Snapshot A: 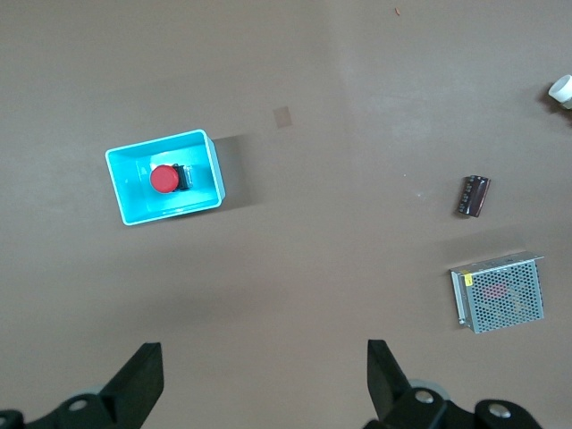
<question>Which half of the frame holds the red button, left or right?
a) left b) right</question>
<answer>a)</answer>
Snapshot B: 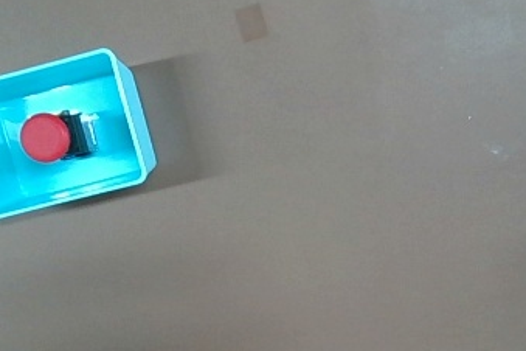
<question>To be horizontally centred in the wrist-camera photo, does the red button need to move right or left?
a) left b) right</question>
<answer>b)</answer>
